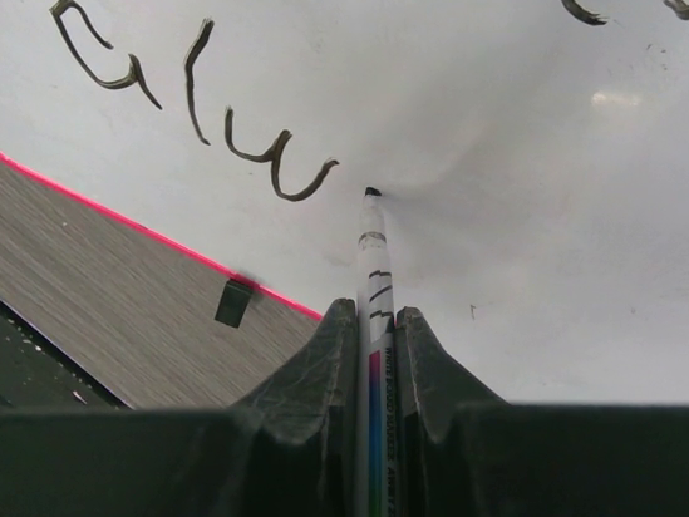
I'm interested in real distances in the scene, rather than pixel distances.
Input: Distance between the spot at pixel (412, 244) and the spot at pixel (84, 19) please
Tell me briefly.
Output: 0.130 meters
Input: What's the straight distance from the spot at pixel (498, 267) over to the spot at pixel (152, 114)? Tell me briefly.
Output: Roughly 0.136 meters.
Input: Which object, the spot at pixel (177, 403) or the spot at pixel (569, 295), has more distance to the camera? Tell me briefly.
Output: The spot at pixel (177, 403) is the farther one.
